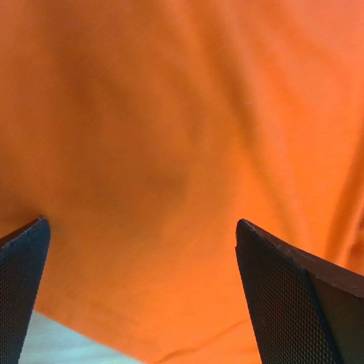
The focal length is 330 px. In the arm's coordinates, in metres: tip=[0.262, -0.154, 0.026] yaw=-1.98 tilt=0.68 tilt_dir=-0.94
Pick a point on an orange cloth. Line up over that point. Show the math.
Orange cloth: pixel (134, 151)
Going straight down, the gripper lands at: (126, 211)
Offset right in the image ≈ 0.004 m
Offset up in the image ≈ 0.031 m
Image right, in the arm's axes = (cos(yaw), sin(yaw)) = (cos(-1.98), sin(-1.98)) = (-0.398, -0.917)
Image up, in the arm's axes = (-sin(yaw), cos(yaw)) = (0.917, -0.398)
Move = offset right × image right + offset up × image up = 0.004 × (-0.398, -0.917) + 0.031 × (0.917, -0.398) = (0.027, -0.016) m
Target = tip + move = (0.262, -0.154) + (0.027, -0.016) = (0.289, -0.170) m
Distance to move = √(0.027² + (-0.016)²) = 0.031 m
Lined up before moving (within 0.02 m)? 0.031 ≥ 0.02, so no
